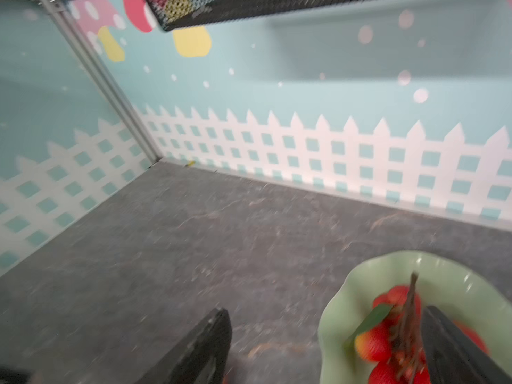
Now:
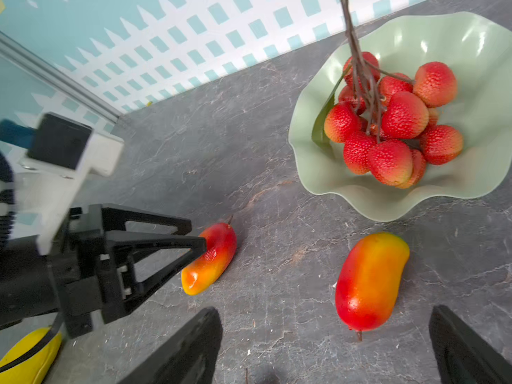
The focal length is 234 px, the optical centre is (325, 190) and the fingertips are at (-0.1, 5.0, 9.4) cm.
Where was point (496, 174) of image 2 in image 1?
out of view
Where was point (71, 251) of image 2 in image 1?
out of view
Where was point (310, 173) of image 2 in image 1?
[330, 382]
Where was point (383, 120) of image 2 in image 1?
[416, 381]
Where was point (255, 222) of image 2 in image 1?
out of view
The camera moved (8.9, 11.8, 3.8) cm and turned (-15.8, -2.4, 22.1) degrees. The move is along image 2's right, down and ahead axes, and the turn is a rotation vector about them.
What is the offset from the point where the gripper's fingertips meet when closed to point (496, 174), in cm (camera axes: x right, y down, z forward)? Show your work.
In image 1: out of view, so can't triangulate
Estimated depth: about 16.8 cm
Right of the camera = (x - centre x) * depth / focal length = (496 - 325) * 16.8 / 234 = 12.3 cm
Down from the camera = (y - centre y) * depth / focal length = (174 - 190) * 16.8 / 234 = -1.1 cm
From the fingertips = (right, down, depth) - fingertips = (12.3, -1.1, 16.8) - (-0.1, 5.0, 9.4) = (12.4, -6.1, 7.4) cm
Between the fingers? no
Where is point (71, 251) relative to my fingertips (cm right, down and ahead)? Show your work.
In image 1: out of view, so can't triangulate
Estimated depth: about 17.0 cm
Right of the camera: about -18.5 cm
Down from the camera: about 4.2 cm
From the fingertips = (right, down, depth) - fingertips = (-18.5, 4.2, 17.0) - (-0.1, 5.0, 9.4) = (-18.4, -0.8, 7.6) cm
Between the fingers? no
